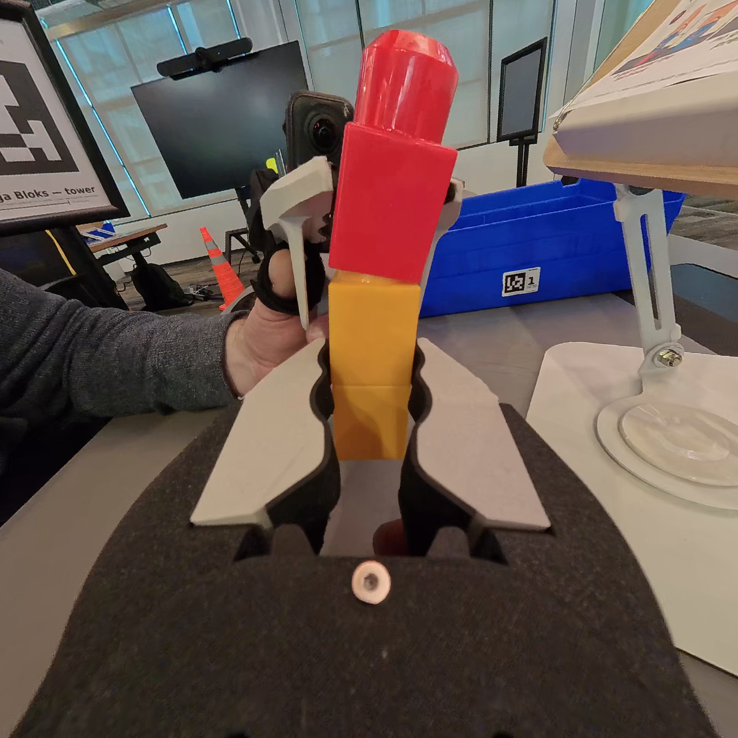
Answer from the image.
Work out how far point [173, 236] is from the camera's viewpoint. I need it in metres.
~4.98 meters
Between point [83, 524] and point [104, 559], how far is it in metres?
~0.25 meters
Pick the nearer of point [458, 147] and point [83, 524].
point [83, 524]
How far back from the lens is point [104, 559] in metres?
~0.05 meters
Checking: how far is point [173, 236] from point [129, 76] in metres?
~1.90 meters
